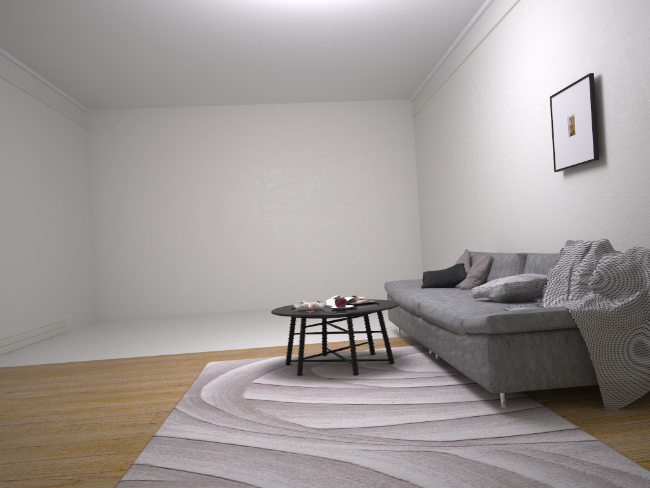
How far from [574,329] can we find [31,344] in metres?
5.93

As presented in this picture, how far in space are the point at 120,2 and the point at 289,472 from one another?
4.61 metres

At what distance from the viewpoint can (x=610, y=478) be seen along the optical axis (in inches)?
77.2

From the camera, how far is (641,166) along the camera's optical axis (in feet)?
10.9

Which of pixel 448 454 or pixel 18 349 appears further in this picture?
pixel 18 349

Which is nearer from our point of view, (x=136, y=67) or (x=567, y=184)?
(x=567, y=184)

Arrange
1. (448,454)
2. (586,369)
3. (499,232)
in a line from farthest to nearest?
(499,232) > (586,369) > (448,454)

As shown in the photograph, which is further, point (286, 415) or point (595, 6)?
point (595, 6)

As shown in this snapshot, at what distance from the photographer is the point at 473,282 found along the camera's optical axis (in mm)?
4856

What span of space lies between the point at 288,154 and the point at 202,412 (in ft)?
20.5

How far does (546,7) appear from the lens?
4376 millimetres

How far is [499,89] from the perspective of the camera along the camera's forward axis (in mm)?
5435

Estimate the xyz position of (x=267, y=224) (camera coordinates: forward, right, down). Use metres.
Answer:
(8.84, -1.26, -0.31)

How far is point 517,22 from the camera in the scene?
4941 millimetres

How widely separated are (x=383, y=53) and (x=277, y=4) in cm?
189

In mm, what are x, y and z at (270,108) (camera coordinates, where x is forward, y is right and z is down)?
(8865, -1221, -2146)

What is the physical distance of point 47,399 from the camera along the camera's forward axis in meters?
3.64

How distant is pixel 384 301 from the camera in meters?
4.28

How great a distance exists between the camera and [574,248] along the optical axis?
3.26 m

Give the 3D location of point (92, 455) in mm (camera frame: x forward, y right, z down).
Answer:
(2541, -1150, 951)

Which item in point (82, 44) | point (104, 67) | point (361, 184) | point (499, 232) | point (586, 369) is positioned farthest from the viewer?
point (361, 184)

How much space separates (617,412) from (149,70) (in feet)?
21.0

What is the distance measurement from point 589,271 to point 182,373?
9.56 ft
